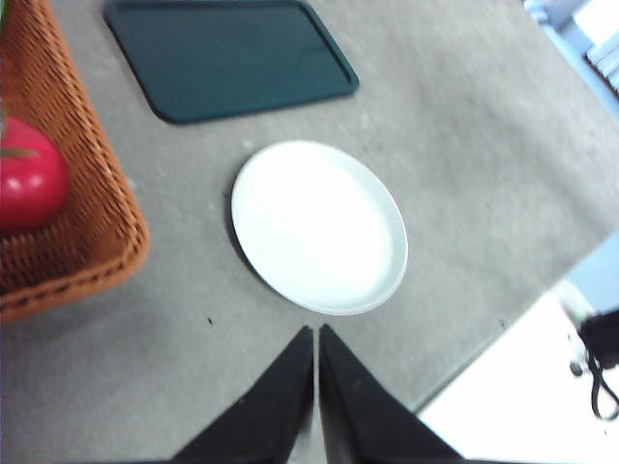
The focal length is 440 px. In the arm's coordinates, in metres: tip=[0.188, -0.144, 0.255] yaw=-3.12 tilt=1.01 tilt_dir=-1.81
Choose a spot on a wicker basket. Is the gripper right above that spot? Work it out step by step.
Wicker basket: at (93, 246)
Going straight down, the gripper lands at: (190, 455)
Error right in the picture ≈ -0.094 m
Error up in the picture ≈ 0.128 m
Picture right, in the arm's axes = (cos(yaw), sin(yaw)) = (cos(-3.12), sin(-3.12)) = (-1.000, -0.022)
Picture up, in the arm's axes = (-sin(yaw), cos(yaw)) = (0.022, -1.000)
Move = error right * picture right + error up * picture up = -0.094 * (-1.000, -0.022) + 0.128 * (0.022, -1.000) = (0.097, -0.126) m
Target = tip + move = (0.188, -0.144) + (0.097, -0.126) = (0.285, -0.270) m
Length of the move = sqrt(0.097^2 + (-0.126)^2) = 0.159 m
Lined up (within 0.02 m)? 0.159 >= 0.02, so no
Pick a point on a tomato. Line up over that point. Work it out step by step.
Tomato: at (33, 166)
Going straight down, the gripper lands at: (190, 455)
Error right in the picture ≈ -0.131 m
Error up in the picture ≈ 0.142 m
Picture right, in the arm's axes = (cos(yaw), sin(yaw)) = (cos(-3.12), sin(-3.12)) = (-1.000, -0.022)
Picture up, in the arm's axes = (-sin(yaw), cos(yaw)) = (0.022, -1.000)
Move = error right * picture right + error up * picture up = -0.131 * (-1.000, -0.022) + 0.142 * (0.022, -1.000) = (0.134, -0.139) m
Target = tip + move = (0.188, -0.144) + (0.134, -0.139) = (0.322, -0.283) m
Length of the move = sqrt(0.134^2 + (-0.139)^2) = 0.193 m
Lined up before moving (within 0.02 m)? 0.193 >= 0.02, so no
